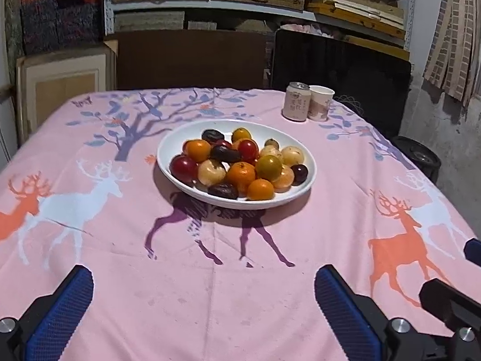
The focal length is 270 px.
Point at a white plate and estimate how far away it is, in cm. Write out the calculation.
Pixel: (171, 145)
Edges: (157, 153), (315, 176)
Apparent span = √((315 - 157)² + (176 - 153)²) = 160 px
Physical span ≈ 25.0 cm
Distance from the camera = focal length · physical span / apparent span = 270 · 25.0 / 160 = 42.2 cm
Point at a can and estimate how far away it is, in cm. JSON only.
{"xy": [296, 103], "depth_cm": 62.3}
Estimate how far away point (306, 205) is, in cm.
39.0
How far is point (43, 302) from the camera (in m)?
0.08
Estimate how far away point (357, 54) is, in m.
1.27
